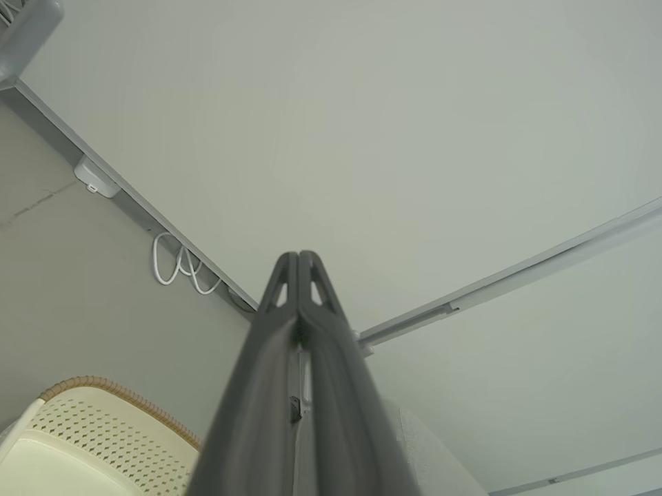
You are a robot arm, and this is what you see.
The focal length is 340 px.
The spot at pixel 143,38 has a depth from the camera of 533 millimeters.
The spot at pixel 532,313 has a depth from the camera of 919 millimeters.
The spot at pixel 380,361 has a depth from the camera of 1028 millimeters.
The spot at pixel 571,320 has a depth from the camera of 934 millimeters.
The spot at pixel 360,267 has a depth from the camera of 826 millimeters.
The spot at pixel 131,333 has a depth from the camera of 613 millimeters.
